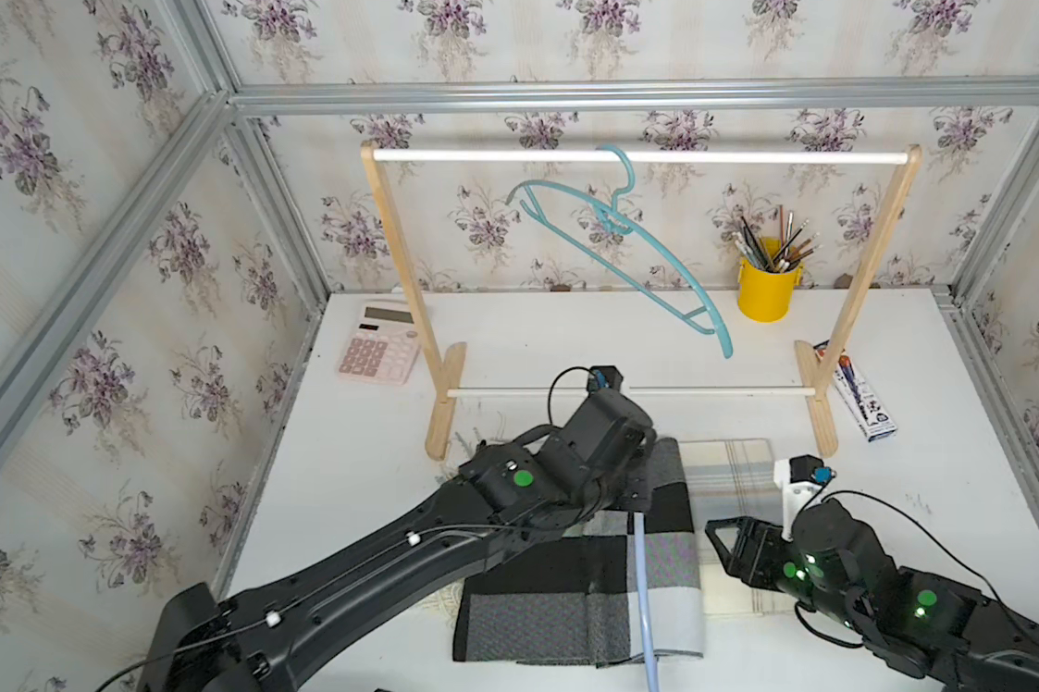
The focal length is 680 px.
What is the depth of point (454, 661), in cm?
81.7
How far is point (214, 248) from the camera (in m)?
0.96
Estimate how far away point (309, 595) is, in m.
0.44
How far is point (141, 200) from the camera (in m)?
0.79
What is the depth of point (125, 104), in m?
0.79
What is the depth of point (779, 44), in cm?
95.0
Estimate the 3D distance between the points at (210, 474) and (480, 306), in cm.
51.4
